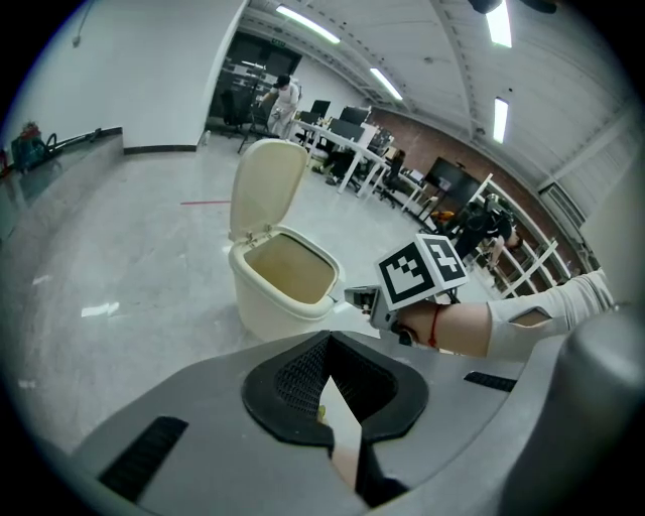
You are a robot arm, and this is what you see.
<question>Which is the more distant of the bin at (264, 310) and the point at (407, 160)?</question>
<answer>the point at (407, 160)</answer>
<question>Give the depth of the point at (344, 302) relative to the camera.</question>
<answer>0.83 metres</answer>
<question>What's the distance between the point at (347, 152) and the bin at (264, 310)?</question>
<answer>2.86 metres</answer>
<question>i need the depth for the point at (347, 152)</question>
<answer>2.35 metres</answer>
